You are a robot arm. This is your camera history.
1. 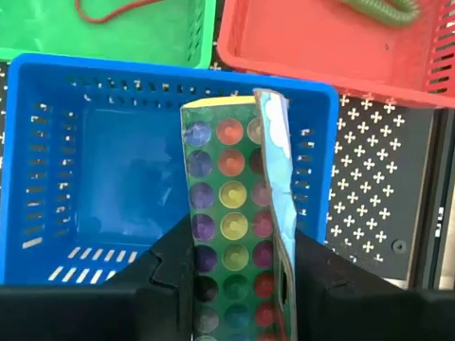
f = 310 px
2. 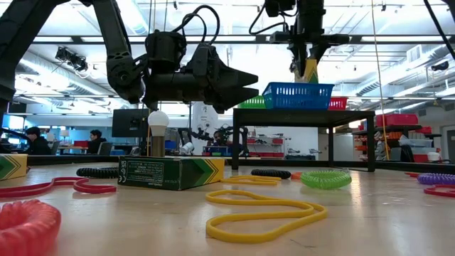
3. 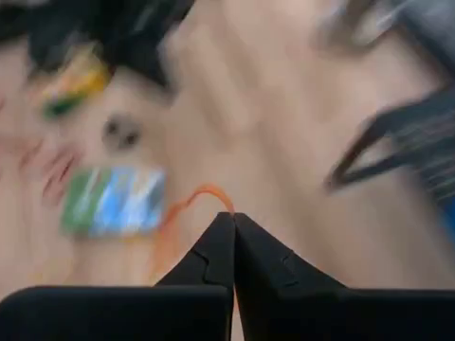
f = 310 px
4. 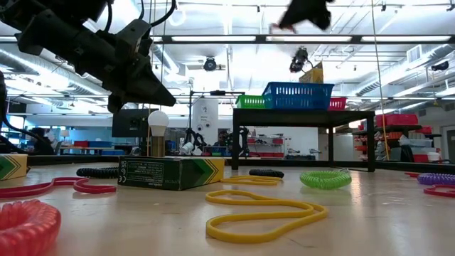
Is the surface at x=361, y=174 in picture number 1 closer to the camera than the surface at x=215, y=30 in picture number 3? yes
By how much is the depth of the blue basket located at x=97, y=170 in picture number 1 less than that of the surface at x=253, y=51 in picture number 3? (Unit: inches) 11.3 in
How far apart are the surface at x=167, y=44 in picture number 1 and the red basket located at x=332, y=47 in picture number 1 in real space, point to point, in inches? 4.2 in
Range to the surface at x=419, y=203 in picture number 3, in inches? 14.4 in
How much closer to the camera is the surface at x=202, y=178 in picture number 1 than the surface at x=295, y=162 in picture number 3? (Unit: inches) 12.1 in
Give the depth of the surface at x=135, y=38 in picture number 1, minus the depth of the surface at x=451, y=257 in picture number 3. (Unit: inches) -5.7 in
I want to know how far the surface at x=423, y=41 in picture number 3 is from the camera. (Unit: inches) 17.9 in
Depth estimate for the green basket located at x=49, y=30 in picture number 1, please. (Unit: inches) 7.3 in
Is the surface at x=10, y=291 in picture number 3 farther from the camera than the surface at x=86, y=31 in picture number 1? yes
